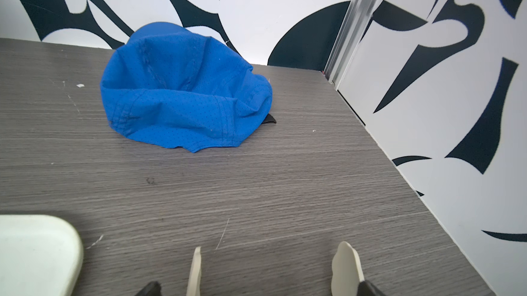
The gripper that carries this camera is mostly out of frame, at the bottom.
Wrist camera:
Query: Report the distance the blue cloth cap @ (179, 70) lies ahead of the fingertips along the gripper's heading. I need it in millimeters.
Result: 214 mm.
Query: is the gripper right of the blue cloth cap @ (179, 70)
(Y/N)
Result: Y.
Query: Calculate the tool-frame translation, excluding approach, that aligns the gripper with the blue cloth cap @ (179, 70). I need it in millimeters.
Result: Left by 96 mm and up by 85 mm.
